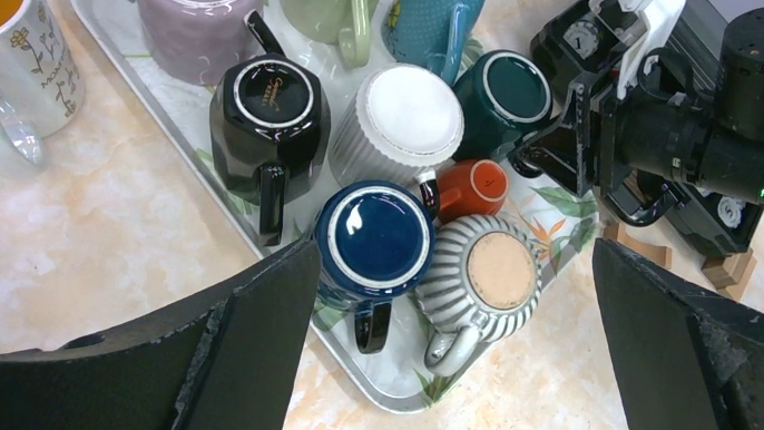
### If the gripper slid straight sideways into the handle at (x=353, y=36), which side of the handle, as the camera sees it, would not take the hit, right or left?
Left

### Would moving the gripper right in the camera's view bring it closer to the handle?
No

